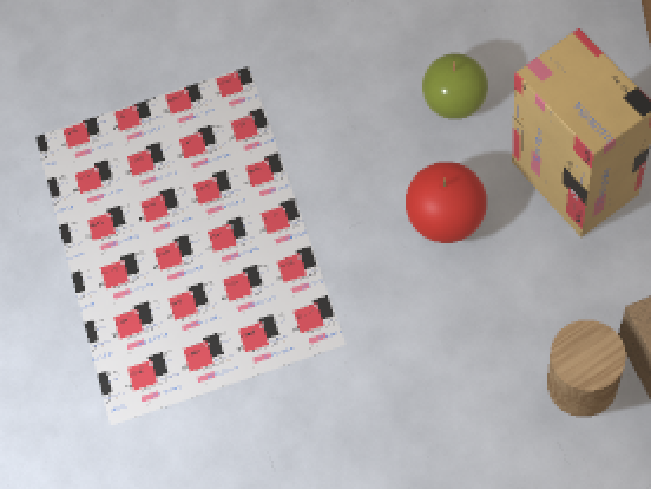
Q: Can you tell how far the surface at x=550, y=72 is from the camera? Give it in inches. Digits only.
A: 40.4
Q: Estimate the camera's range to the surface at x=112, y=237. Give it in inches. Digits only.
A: 46.6
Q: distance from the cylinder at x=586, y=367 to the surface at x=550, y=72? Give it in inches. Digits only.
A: 9.2
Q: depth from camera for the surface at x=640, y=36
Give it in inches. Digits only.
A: 47.5
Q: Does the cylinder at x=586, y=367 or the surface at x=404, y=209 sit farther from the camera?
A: surface at x=404, y=209
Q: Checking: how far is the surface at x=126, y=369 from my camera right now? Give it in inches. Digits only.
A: 44.5
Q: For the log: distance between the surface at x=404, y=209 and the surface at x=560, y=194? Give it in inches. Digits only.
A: 5.5
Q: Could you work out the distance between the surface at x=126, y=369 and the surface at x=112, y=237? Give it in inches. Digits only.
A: 5.0
